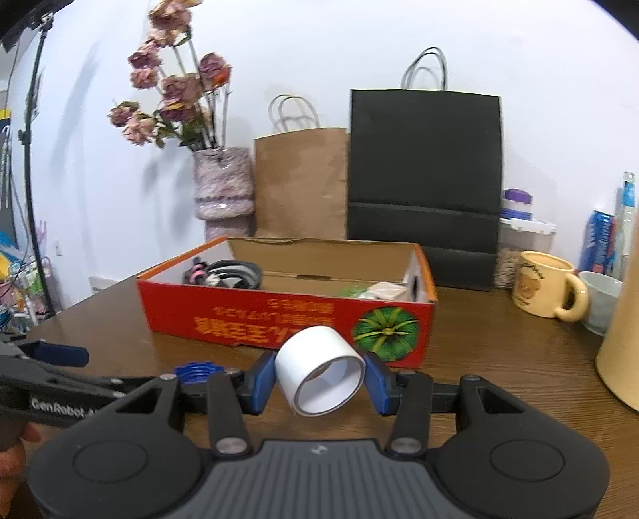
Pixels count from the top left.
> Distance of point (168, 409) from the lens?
6.7 cm
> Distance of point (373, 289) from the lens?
36.2 cm
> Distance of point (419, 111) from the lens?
38.5 cm
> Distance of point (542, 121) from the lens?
38.6 cm
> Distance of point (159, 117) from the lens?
51.7 cm
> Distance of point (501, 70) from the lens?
37.5 cm
